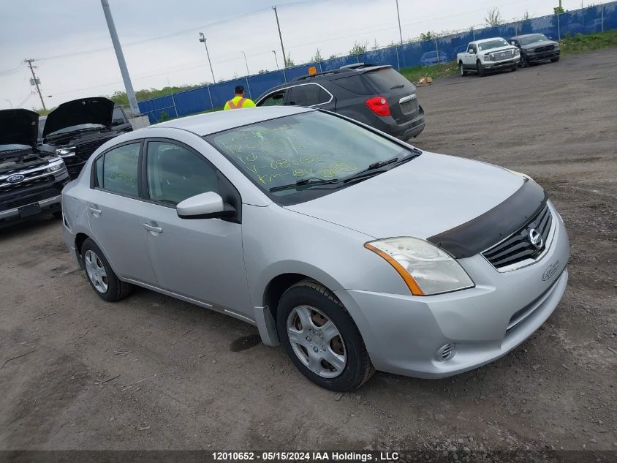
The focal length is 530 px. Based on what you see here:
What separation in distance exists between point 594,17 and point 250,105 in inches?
1303

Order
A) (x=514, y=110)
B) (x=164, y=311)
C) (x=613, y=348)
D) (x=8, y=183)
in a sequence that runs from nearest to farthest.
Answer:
(x=613, y=348) < (x=164, y=311) < (x=8, y=183) < (x=514, y=110)

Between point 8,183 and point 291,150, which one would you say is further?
point 8,183

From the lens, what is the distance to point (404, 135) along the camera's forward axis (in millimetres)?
9249

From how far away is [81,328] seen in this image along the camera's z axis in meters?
4.83

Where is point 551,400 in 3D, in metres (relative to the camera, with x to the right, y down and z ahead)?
(1.32, 0.91, 2.89)

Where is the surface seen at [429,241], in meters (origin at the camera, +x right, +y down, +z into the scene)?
(0.64, 0.05, 2.80)

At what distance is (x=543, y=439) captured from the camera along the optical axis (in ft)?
8.58

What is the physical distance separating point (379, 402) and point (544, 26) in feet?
127

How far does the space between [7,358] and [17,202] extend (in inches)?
193

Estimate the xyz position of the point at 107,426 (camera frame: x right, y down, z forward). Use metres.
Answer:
(-1.25, 1.20, 3.30)

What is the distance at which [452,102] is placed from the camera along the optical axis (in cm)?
1809

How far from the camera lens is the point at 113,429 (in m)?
3.26

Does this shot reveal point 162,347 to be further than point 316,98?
No

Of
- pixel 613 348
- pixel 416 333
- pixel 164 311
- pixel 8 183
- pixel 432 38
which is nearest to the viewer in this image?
pixel 416 333

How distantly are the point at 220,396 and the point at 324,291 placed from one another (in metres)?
1.07

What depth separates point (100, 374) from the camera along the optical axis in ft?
12.9

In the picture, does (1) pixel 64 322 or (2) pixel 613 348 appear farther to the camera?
(1) pixel 64 322

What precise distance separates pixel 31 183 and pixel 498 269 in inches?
327

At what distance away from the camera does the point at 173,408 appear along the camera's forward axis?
11.1 feet

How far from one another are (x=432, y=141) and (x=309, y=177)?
810 cm

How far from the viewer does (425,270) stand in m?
2.73

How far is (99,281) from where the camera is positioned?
528 centimetres
